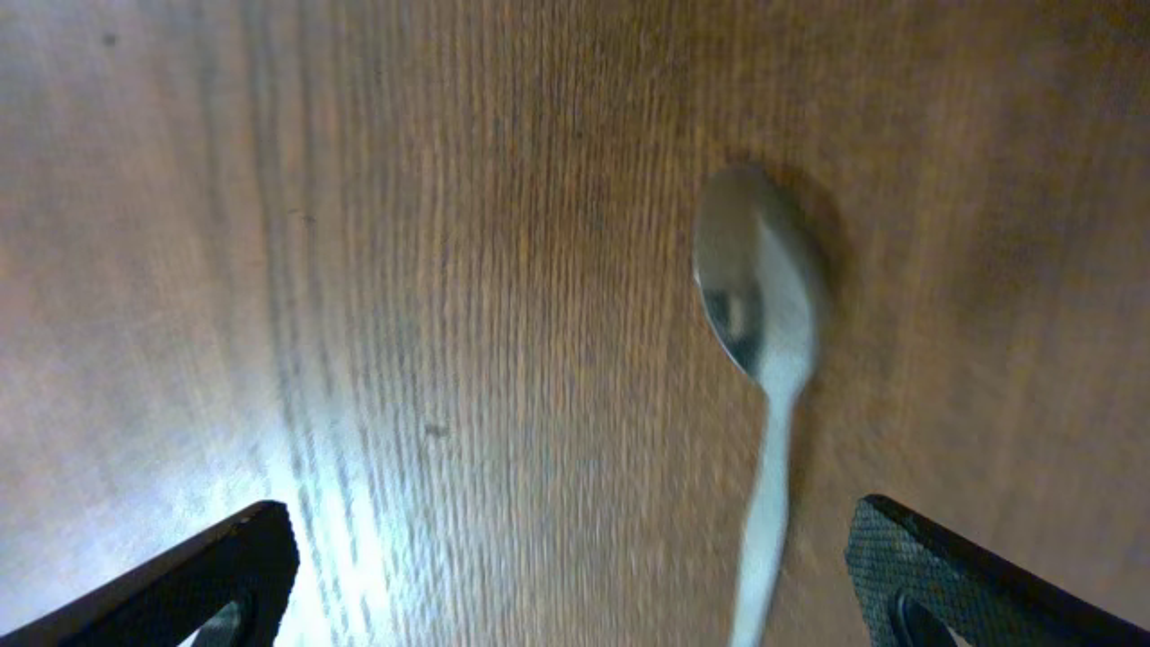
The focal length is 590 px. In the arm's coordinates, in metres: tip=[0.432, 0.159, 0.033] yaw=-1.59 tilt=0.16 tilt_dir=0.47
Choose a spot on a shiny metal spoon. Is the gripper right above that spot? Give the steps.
Shiny metal spoon: pixel (757, 261)
Where the gripper would land: (585, 421)
Gap right in the image ≈ 0.034 m
Gap up in the image ≈ 0.039 m
Image right, in the arm's axes = (cos(yaw), sin(yaw)) = (cos(-1.59), sin(-1.59)) = (-0.019, -1.000)
Image up, in the arm's axes = (-sin(yaw), cos(yaw)) = (1.000, -0.019)
Move = gap right × image right + gap up × image up = 0.034 × (-0.019, -1.000) + 0.039 × (1.000, -0.019) = (0.038, -0.035) m
Target = tip + move = (0.432, 0.159) + (0.038, -0.035) = (0.470, 0.124) m
Length of the move = √(0.038² + (-0.035)²) = 0.052 m
Lined up (within 0.02 m)? 0.052 ≥ 0.02, so no
